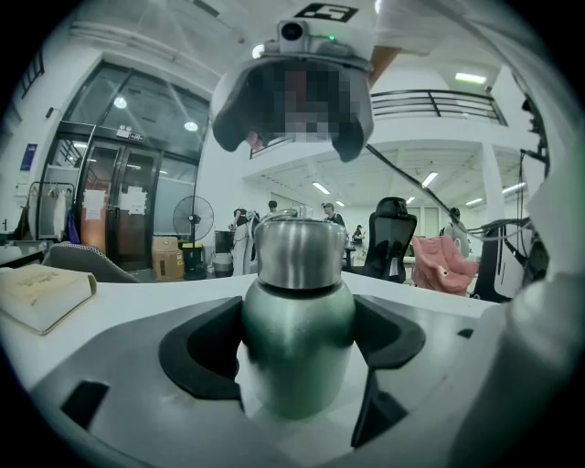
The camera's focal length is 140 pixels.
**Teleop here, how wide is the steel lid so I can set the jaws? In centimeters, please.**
5.1 centimetres

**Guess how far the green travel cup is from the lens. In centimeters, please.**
6.6 centimetres

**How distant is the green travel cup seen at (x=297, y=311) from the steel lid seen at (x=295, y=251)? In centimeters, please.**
3.1 centimetres

